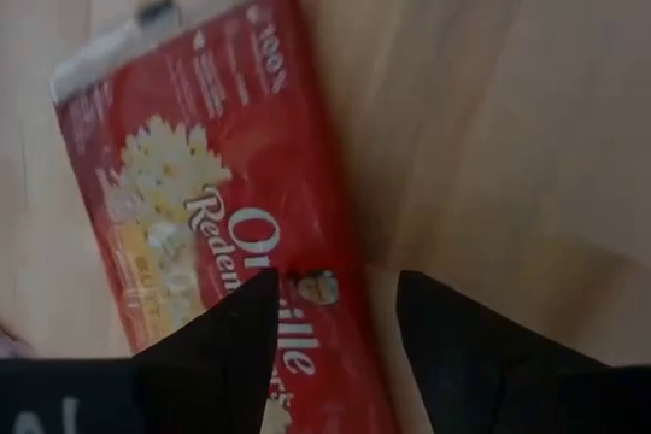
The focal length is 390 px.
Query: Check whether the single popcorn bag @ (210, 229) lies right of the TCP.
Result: no
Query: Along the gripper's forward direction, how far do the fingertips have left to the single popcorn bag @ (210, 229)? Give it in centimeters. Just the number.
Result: 1.9
